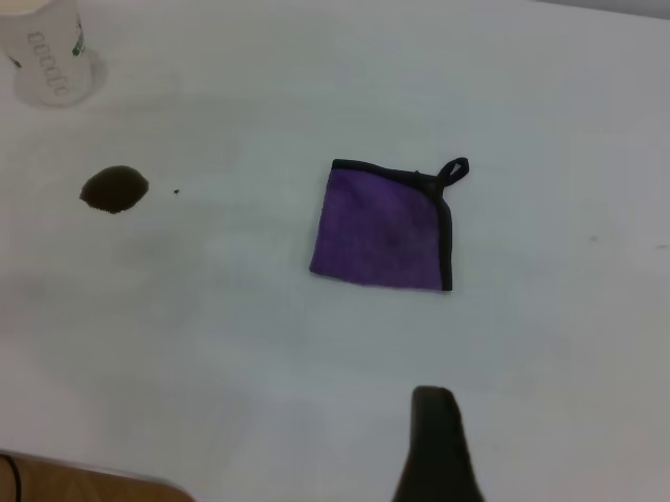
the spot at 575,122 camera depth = 62cm.
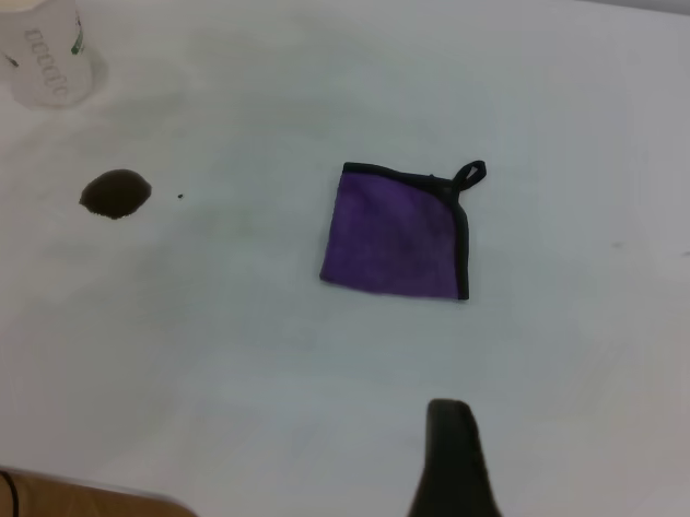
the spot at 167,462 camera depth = 46cm.
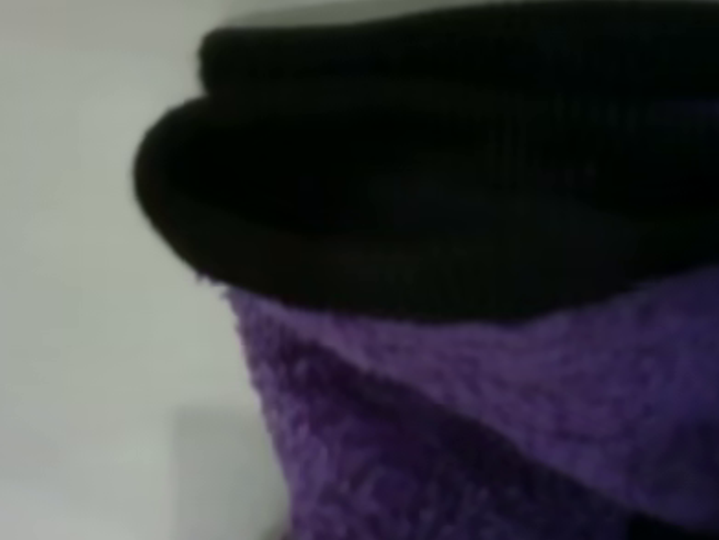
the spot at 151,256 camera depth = 12cm.
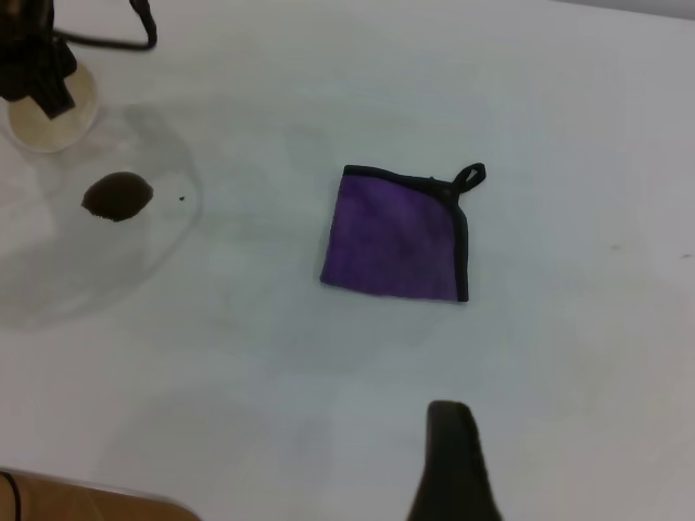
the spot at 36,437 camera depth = 47cm.
